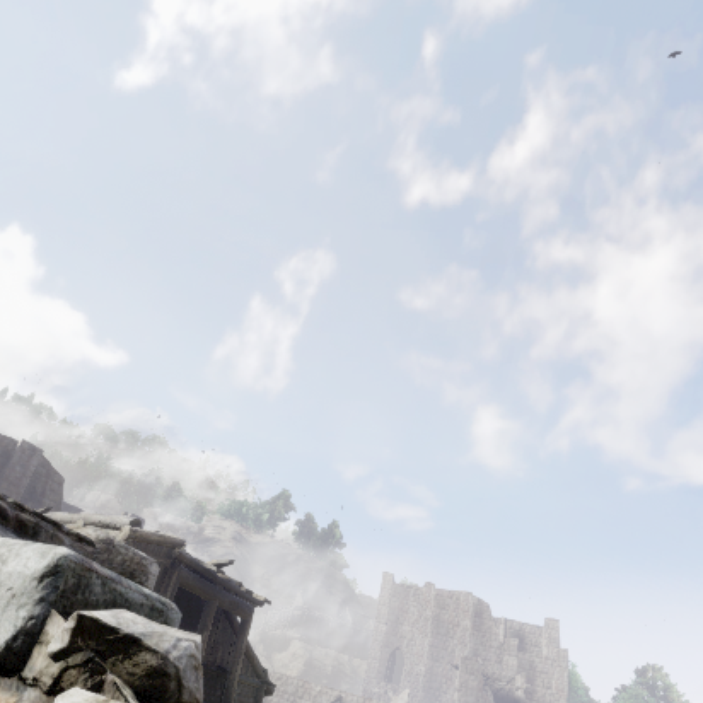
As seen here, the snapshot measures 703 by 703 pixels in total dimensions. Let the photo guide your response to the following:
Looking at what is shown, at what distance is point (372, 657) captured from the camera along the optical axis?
196 ft

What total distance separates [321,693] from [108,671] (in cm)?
4786

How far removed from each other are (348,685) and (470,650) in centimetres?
2548

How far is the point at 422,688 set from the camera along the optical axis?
189ft

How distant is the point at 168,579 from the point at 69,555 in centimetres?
1621

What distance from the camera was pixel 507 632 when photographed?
68512 mm

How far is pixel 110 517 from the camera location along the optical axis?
51.7 feet

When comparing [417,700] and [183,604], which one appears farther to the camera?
[417,700]

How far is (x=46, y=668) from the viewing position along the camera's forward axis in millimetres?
1635

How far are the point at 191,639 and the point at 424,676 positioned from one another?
6715cm

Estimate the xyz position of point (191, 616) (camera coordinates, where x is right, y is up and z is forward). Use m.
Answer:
(-6.12, -10.25, 19.35)

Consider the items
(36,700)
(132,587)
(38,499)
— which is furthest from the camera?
(38,499)

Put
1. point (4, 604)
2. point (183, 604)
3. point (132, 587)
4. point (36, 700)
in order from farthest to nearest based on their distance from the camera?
point (183, 604) > point (132, 587) > point (4, 604) > point (36, 700)

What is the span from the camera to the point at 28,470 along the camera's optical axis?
86.6 feet

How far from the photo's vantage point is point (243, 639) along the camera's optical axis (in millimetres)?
18670

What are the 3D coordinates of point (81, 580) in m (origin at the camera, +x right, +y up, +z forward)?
(-1.04, -0.89, 1.90)

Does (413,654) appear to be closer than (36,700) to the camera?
No

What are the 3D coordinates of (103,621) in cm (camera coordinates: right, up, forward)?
(-84, -92, 166)

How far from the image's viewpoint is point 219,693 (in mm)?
20107

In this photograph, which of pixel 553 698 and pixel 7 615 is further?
pixel 553 698

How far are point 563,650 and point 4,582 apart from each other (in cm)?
6924

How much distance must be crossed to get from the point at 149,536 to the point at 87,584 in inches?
606

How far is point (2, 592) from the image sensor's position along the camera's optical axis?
73.7 inches
